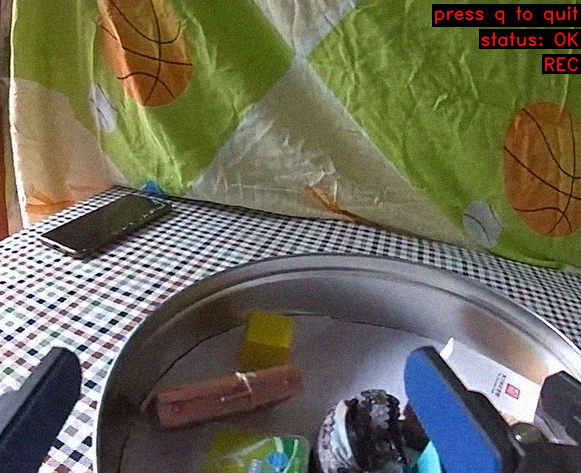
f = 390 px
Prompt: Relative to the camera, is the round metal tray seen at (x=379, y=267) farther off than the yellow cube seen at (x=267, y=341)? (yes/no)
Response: Yes.

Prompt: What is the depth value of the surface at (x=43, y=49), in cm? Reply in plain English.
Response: The estimated depth of the surface at (x=43, y=49) from the camera is 42.7 centimeters.

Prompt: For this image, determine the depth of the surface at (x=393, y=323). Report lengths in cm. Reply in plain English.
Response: The distance between the lens and the surface at (x=393, y=323) is 29.2 centimeters.

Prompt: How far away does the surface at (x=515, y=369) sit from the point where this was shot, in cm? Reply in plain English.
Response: The camera depth at the surface at (x=515, y=369) is 23.6 centimeters.

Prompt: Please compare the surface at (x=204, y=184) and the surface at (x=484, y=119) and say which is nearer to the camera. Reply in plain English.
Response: Weighing the surface at (x=204, y=184) against the surface at (x=484, y=119) for camera distance, the nearer is the surface at (x=484, y=119).

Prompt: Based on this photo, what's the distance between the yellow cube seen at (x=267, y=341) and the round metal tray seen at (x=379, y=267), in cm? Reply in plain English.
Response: In the real scene, the yellow cube seen at (x=267, y=341) and the round metal tray seen at (x=379, y=267) are separated by 10.2 centimeters, point to point.

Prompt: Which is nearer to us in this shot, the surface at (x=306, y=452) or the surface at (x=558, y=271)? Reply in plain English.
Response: Of the surface at (x=306, y=452) and the surface at (x=558, y=271), the shallower in depth is the surface at (x=306, y=452).

